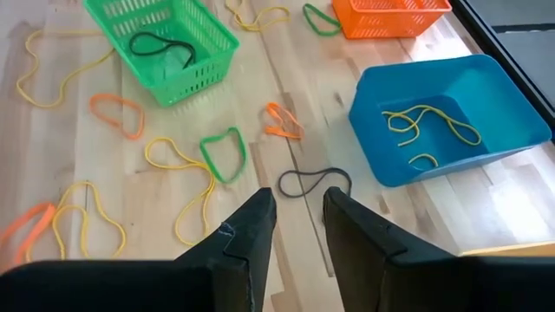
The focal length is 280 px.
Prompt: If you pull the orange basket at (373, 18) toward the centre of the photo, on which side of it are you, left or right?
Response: left

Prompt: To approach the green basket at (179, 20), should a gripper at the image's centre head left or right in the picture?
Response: left

